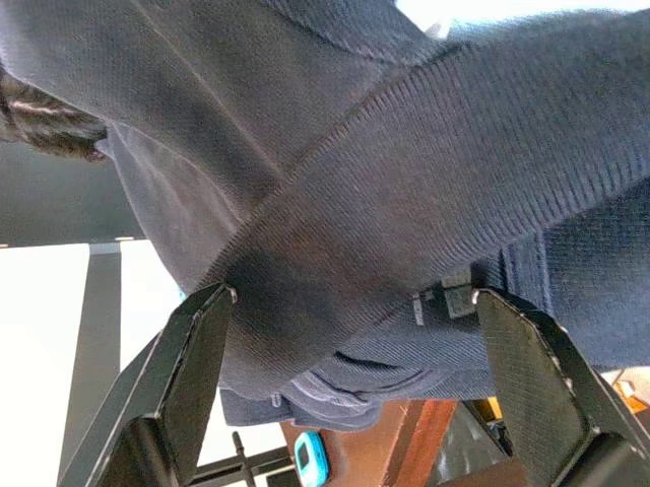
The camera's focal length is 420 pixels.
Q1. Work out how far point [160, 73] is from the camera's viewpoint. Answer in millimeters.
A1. 115 mm.

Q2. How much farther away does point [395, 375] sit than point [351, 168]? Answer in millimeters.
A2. 50 mm.

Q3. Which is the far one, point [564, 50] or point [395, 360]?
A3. Point [395, 360].

